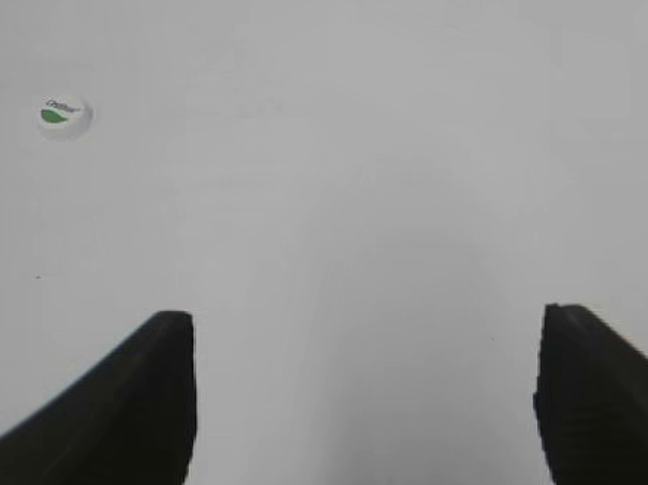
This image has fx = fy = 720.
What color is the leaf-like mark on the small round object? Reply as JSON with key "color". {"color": "green"}
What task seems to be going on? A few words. Probably picking up a bottle cap
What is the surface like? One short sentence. It is a plain, smooth, light grey or white surface.
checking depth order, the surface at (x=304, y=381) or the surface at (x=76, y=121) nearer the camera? surface at (x=304, y=381)
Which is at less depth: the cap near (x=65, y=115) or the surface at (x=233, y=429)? surface at (x=233, y=429)
